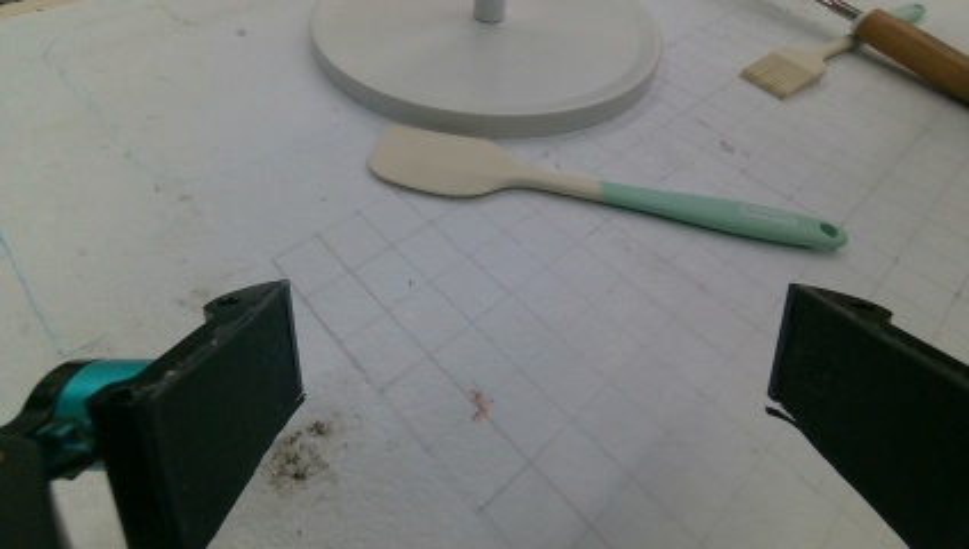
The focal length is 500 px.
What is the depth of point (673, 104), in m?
0.272
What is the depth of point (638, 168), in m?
0.236
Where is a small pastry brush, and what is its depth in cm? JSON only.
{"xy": [789, 72], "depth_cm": 29.0}
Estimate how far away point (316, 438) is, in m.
0.147
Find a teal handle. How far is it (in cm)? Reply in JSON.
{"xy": [711, 213], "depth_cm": 20.9}
